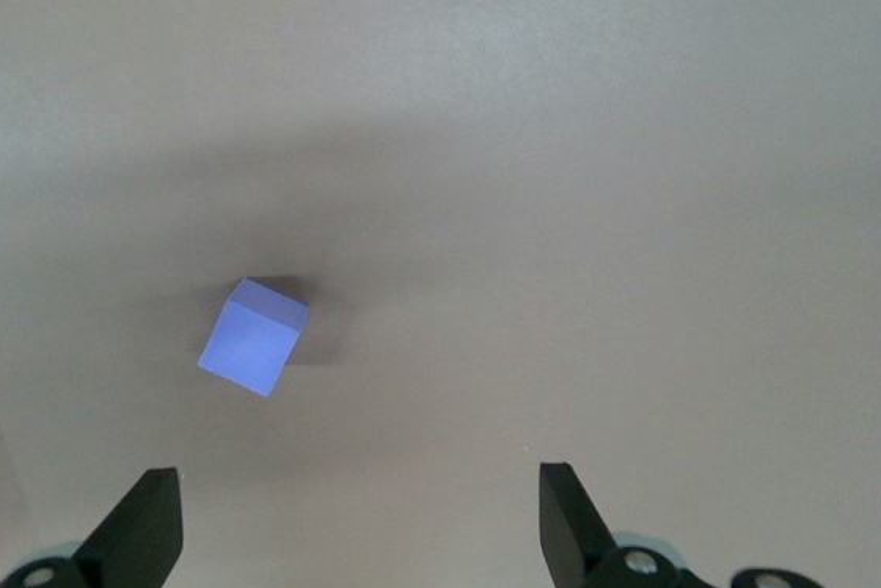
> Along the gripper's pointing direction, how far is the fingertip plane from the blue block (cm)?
Roughly 29.2cm
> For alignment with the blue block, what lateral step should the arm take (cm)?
Left: 9.2cm
